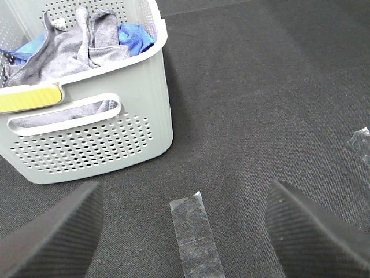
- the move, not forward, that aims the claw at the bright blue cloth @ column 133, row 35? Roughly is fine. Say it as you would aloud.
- Left eighty-three millimetres, up forty-two millimetres
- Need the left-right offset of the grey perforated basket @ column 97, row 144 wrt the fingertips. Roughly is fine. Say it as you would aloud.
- Left one hundred six millimetres
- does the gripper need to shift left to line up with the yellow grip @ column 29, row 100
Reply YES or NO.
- YES
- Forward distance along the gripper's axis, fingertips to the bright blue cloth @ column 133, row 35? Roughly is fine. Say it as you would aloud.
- Four hundred twenty millimetres
